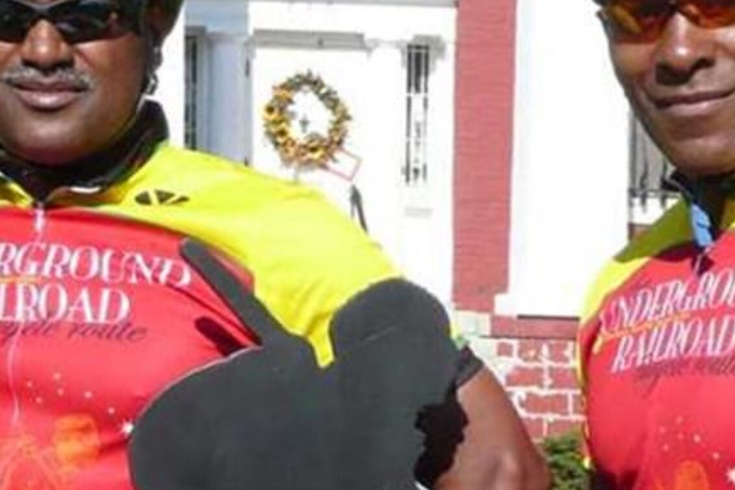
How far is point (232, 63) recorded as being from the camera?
15617 mm

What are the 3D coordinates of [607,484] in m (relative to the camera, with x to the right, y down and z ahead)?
(0.35, 0.35, 3.45)

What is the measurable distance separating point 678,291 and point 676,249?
15 cm

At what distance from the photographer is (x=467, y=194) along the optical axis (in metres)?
15.7

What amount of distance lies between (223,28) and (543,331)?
3032 mm

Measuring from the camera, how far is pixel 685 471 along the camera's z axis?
3.15 meters

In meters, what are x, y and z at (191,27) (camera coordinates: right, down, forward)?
(-1.15, -1.43, 15.44)

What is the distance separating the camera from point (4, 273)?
3.52 meters

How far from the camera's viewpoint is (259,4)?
15.5 meters

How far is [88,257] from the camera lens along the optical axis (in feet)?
11.5

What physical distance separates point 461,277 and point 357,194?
891 millimetres

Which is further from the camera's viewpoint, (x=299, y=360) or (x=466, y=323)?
(x=466, y=323)

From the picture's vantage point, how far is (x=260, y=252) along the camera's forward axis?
342cm

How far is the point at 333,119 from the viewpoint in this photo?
15638 millimetres

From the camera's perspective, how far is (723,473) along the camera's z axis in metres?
3.09

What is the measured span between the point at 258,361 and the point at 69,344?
34 cm

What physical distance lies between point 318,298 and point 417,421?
250 millimetres

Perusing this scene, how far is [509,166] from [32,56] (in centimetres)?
1209

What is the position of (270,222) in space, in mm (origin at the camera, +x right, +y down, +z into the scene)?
(-143, -33, 3451)

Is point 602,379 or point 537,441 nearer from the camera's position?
point 602,379

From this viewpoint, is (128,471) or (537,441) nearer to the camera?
(128,471)
